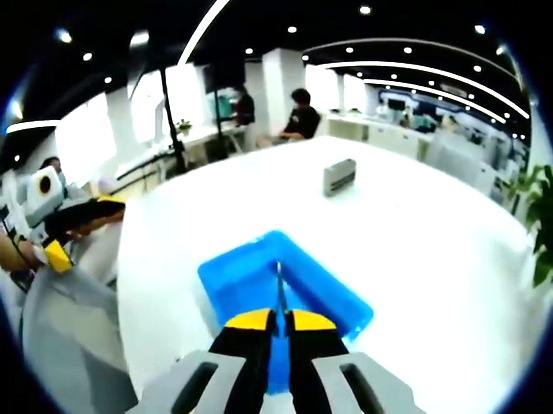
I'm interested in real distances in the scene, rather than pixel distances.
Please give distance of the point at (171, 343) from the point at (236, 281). About 131 mm apart.
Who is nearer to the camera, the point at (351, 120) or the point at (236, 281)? The closer one is the point at (236, 281).
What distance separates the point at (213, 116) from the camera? It's about 1598 mm away.
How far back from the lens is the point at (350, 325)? 163 mm from the camera.
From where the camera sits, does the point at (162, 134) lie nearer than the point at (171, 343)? nope
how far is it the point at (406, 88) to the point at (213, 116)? Somewhere around 5342 mm.
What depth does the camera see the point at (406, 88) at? The depth is 3212 mm.
